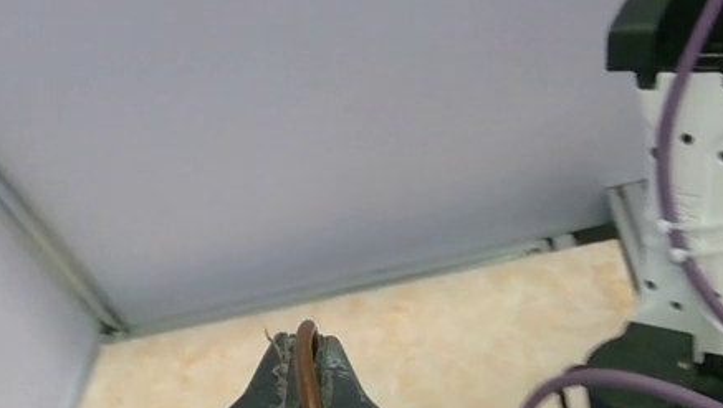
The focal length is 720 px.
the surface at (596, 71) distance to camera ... 79.3 centimeters
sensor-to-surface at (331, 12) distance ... 75.7 centimeters
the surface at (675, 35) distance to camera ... 41.1 centimeters
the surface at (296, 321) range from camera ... 90.7 centimeters
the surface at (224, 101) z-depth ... 82.6 centimeters
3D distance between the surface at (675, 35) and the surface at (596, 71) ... 39.2 centimeters
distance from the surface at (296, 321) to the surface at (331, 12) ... 38.3 centimeters
